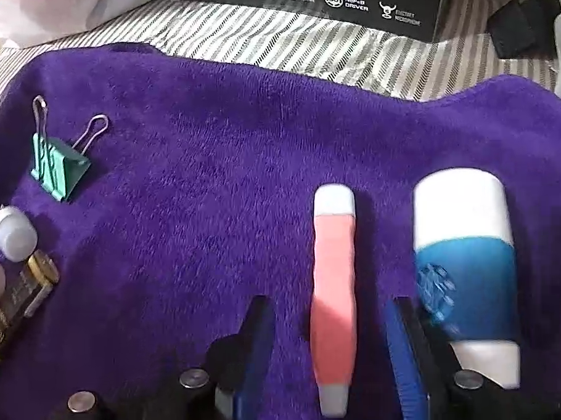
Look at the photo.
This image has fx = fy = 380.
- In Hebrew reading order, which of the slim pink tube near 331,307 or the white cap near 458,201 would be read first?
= the white cap
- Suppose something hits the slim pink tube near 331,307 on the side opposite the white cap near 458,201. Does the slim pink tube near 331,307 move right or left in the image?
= right
